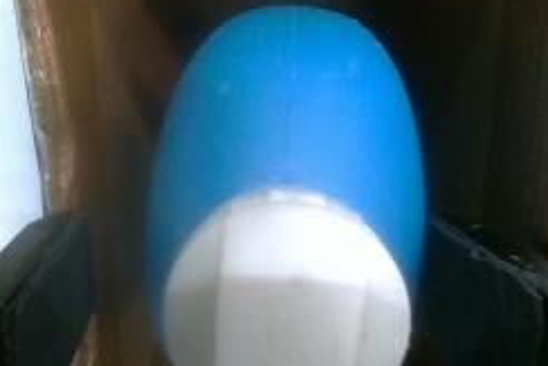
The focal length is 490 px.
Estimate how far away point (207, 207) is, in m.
0.069
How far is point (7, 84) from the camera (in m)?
0.269
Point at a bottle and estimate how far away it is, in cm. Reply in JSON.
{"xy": [288, 209], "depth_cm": 6.0}
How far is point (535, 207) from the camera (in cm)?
8.9
